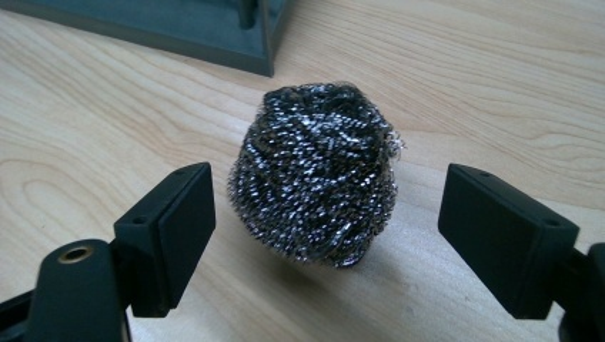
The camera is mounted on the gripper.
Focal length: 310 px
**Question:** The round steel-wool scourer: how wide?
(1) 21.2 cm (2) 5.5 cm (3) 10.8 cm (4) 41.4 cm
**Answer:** (2) 5.5 cm

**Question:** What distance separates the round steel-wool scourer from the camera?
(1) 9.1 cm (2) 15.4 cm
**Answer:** (1) 9.1 cm

